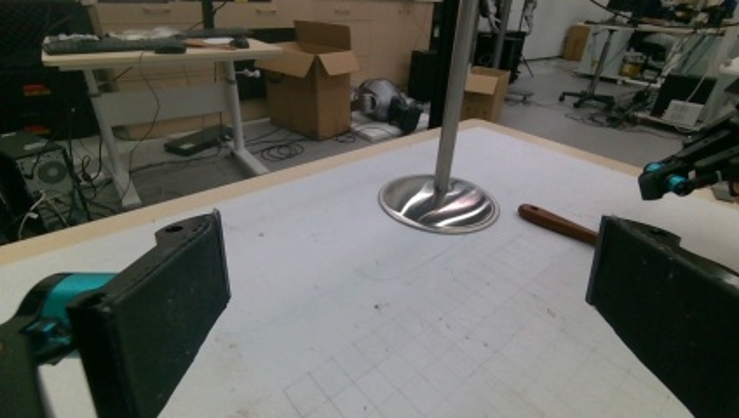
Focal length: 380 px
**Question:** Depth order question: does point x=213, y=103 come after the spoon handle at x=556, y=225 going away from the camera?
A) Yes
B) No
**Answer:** A)

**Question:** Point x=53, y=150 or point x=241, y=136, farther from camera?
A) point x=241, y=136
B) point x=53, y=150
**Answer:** A)

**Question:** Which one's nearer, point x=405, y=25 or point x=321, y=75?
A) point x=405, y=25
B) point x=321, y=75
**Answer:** B)

